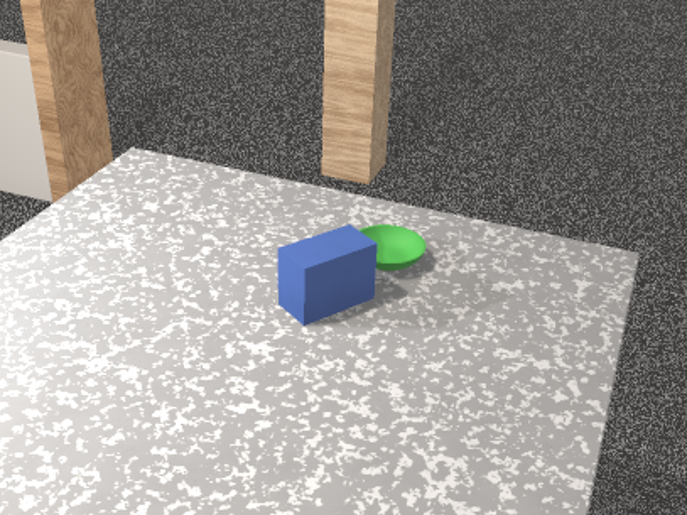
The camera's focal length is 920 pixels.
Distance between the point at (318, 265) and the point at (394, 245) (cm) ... 20.9 centimetres
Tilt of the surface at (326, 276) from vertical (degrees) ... 0 degrees
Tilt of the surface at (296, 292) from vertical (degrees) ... 0 degrees
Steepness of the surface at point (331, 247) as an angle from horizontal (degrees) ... 0 degrees
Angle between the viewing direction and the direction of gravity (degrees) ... 59 degrees
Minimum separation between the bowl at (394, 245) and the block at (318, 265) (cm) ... 2.0 centimetres
